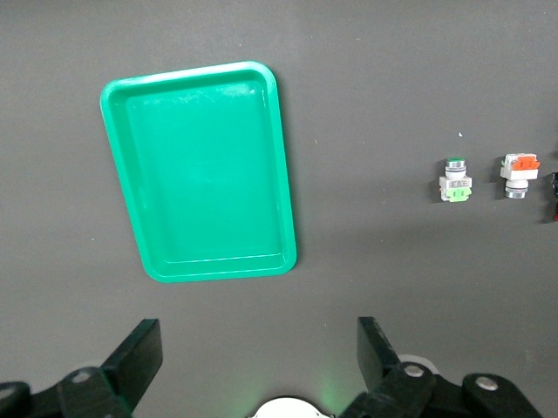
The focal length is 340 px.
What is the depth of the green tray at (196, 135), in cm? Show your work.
Real span ≈ 33.0 cm
Opposite edges: (185, 70), (210, 279)
Span in pixels = √((210 - 185)² + (279 - 70)²) = 210 px
Distance = focal length · real span / span in pixels = 340 · 33.0 / 210 = 53.4 cm
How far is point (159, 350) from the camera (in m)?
0.15
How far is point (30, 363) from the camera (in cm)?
70.0
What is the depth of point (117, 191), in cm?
56.5
